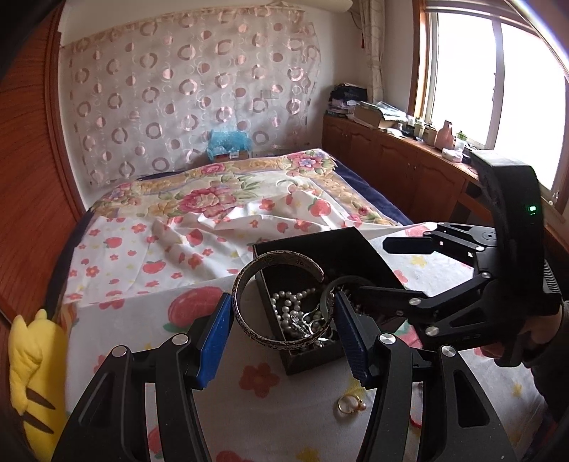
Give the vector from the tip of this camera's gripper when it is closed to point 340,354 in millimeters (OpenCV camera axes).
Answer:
(50, 65, 42)

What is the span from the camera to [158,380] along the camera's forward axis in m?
0.050

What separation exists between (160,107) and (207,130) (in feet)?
1.547

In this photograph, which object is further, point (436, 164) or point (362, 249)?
point (436, 164)

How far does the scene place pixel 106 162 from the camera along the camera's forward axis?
4.320 feet

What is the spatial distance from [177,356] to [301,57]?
2.160m

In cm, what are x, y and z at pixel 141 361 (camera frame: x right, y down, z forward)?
(-5.5, 4.6, 6.1)

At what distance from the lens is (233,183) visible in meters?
1.045

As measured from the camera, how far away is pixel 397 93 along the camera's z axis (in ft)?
4.647

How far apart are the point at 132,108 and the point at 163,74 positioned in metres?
0.365

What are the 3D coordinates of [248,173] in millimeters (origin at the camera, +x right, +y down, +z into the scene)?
(-191, -363, 1123)

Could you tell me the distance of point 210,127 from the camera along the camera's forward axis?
5.280 feet

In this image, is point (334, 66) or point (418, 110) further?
point (334, 66)

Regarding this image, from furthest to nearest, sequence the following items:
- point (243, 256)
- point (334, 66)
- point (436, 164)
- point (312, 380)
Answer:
point (334, 66) → point (436, 164) → point (243, 256) → point (312, 380)

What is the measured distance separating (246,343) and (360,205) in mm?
867

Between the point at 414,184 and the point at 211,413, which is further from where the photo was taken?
the point at 414,184

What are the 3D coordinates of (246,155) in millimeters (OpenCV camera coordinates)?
(-306, -714, 1687)

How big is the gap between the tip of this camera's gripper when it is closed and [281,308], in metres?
0.097

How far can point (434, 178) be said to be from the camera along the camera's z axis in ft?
3.547

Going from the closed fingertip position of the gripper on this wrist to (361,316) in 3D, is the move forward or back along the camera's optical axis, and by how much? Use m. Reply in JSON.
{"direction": "back", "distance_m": 0.039}

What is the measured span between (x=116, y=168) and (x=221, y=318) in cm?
203.7

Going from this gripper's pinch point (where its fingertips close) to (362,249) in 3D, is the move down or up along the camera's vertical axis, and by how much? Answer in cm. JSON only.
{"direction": "up", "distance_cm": 2.6}

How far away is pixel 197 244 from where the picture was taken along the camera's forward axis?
692mm

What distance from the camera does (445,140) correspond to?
1.078 metres

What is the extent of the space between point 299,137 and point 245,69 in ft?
2.760

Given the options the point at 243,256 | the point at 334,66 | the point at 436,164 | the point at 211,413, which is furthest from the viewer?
the point at 334,66

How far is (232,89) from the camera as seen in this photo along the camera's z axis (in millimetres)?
1462
